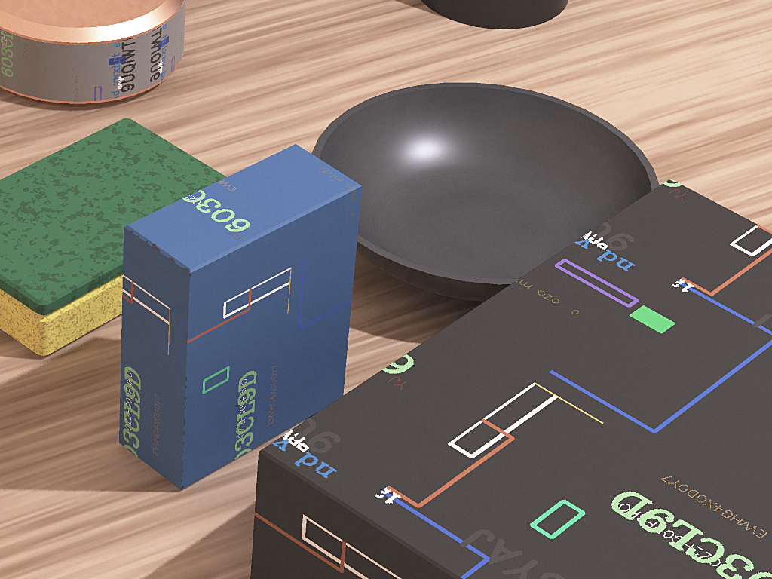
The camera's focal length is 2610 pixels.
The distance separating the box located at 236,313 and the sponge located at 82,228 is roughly 11cm.
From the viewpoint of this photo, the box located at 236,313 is 80cm away.
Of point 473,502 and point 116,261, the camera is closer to point 473,502.
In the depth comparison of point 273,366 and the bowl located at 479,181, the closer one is point 273,366.
